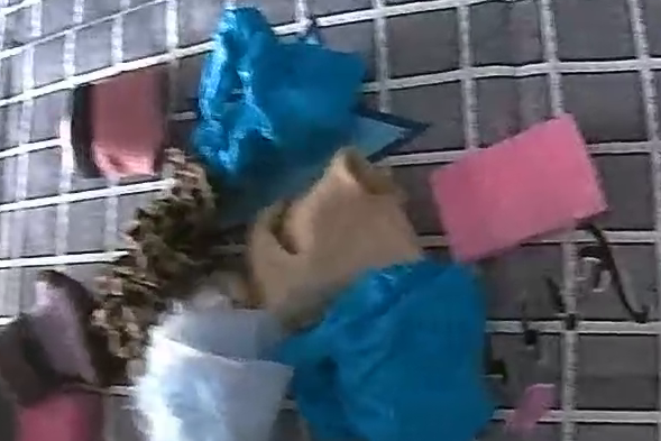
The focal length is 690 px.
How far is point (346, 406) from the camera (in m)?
0.268
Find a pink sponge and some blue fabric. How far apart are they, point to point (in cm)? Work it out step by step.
Pink sponge: pixel (533, 184), depth ≈ 27.2 cm
Blue fabric: pixel (391, 367), depth ≈ 25.9 cm
Gap in the image plane ≈ 9.5 cm
Depth gap = 27.2 - 25.9 = 1.3 cm
Total distance = √(gap in the image plane² + depth gap²) = √(9.5² + 1.3²) = 9.6 cm
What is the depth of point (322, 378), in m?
0.275
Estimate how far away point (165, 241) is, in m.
0.301
